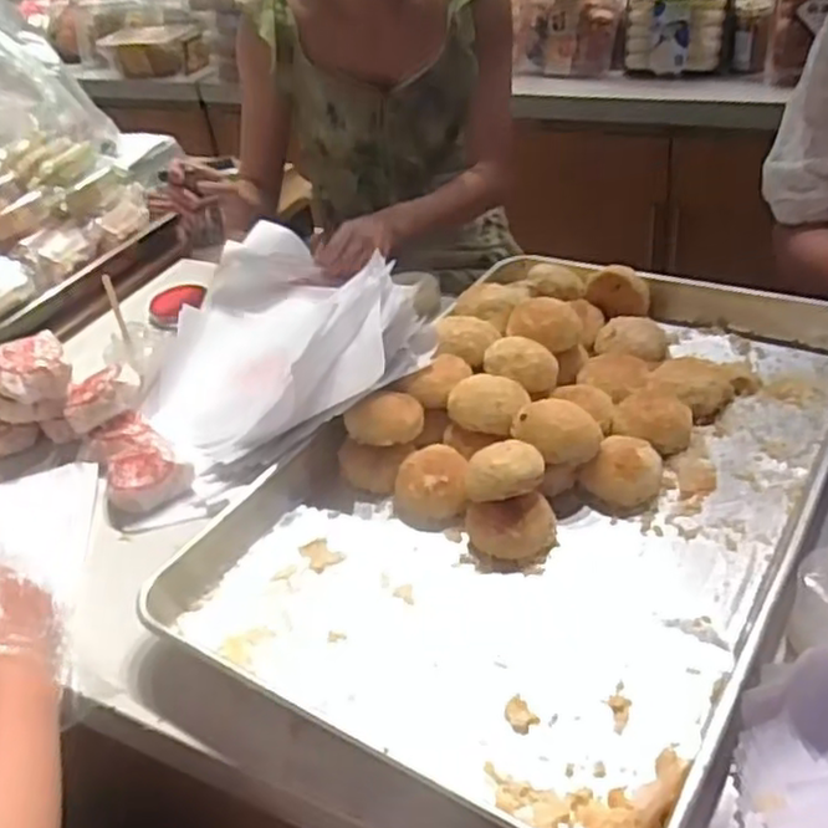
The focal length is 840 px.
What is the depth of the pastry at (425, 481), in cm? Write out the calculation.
Edge pixels: (433, 444), (433, 529)
True span ≈ 7.2 cm
Span in pixels = 529 - 444 = 85 px
Distance from the camera = focal length × true span / span in pixels = 840 × 7.2 / 85 = 71.2 cm
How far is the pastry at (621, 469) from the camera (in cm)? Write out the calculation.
Edge pixels: (579, 474), (663, 474)
True span ≈ 7.0 cm
Span in pixels = 663 - 579 = 84 px
Distance from the camera = focal length × true span / span in pixels = 840 × 7.0 / 84 = 70.0 cm
